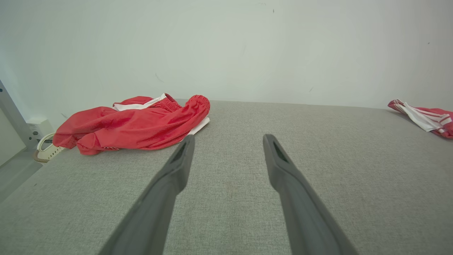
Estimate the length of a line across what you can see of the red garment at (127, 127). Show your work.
Physical size ≈ 29.2 cm
Endpoints: (52, 142), (207, 112)
Apparent size = √((207 − 52)² + (142 − 112)²) = 158 px
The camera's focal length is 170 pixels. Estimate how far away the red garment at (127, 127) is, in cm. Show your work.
Depth = focal length × physical size / apparent size = 170 × 29.2 / 158 = 31.4 cm
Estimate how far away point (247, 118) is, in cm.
36.8
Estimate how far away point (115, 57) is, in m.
0.58
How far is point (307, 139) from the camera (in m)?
0.30
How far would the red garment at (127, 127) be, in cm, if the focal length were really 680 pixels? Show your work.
Depth = focal length × physical size / apparent size = 680 × 29.2 / 158 = 125.7 cm
